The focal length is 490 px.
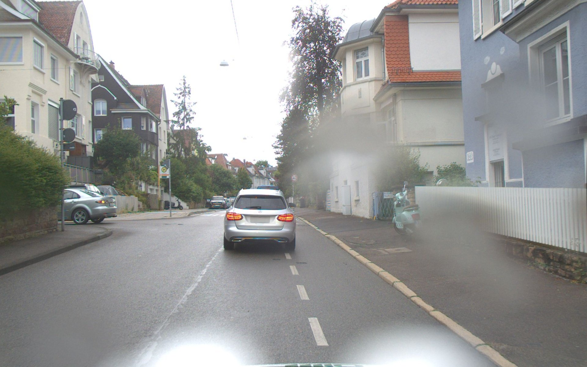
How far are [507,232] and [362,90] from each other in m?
16.1

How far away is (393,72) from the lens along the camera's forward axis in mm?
21554

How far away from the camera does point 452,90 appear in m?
21.9

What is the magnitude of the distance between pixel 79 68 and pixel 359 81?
23828 mm

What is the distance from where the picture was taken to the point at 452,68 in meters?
21.9

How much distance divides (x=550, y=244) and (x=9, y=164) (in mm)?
11137

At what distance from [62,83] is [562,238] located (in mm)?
34436

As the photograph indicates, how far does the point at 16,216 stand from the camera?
471 inches

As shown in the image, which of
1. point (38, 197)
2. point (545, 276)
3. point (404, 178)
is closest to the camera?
point (545, 276)

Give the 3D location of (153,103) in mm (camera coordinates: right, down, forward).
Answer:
(-19797, -10024, 67307)

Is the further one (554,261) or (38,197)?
(38,197)

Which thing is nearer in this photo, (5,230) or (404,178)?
(5,230)

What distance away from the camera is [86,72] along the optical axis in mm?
39021

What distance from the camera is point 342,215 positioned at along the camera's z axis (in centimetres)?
2425

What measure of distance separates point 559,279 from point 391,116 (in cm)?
1712

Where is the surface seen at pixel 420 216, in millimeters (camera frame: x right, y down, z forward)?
(3081, 849, 12416)

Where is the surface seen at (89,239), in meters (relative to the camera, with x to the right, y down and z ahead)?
(-5.37, 1.45, 12.71)

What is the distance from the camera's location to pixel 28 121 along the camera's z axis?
2917cm

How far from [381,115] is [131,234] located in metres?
13.9

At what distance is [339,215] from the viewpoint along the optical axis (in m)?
24.0

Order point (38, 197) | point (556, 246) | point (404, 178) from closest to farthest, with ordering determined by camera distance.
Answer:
point (556, 246), point (38, 197), point (404, 178)

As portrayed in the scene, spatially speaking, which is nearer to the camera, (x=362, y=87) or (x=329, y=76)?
(x=362, y=87)

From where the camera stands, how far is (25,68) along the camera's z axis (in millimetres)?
29162
